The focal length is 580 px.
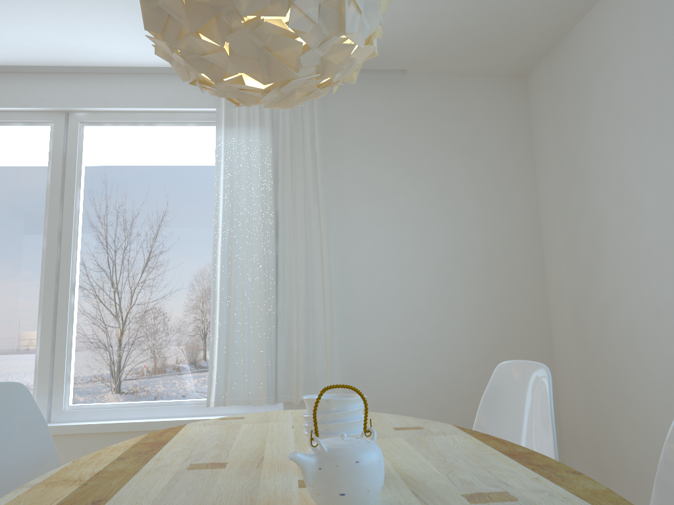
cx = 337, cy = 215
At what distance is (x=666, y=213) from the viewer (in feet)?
8.46

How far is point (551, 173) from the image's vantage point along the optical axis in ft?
12.0

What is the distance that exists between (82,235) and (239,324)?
1.16 metres

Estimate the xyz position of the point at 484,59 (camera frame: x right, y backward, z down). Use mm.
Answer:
(944, -3736, -1003)

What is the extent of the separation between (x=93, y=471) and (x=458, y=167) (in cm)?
298

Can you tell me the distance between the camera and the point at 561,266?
3554mm

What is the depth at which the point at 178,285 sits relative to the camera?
11.9 feet

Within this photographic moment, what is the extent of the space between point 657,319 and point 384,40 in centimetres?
207

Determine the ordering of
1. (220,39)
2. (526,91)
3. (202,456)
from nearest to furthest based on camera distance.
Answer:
(220,39) → (202,456) → (526,91)

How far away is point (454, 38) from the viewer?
3449 mm

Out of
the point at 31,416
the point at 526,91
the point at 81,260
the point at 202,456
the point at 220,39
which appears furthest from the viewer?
the point at 526,91

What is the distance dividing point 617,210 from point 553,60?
1.16 metres

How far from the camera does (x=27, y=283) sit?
3.57 metres

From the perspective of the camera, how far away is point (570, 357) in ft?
11.4

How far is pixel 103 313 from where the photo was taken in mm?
3569

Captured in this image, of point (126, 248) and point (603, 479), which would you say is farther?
point (126, 248)

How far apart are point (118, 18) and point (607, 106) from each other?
2626 mm

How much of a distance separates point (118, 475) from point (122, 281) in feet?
8.01

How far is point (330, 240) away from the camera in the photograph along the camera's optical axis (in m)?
3.62

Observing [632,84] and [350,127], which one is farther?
[350,127]

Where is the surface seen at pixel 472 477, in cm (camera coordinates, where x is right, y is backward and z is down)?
(28, -122, 55)

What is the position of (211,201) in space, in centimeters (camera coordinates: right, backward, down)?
(-81, -376, -9)

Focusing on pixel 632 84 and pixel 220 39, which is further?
pixel 632 84
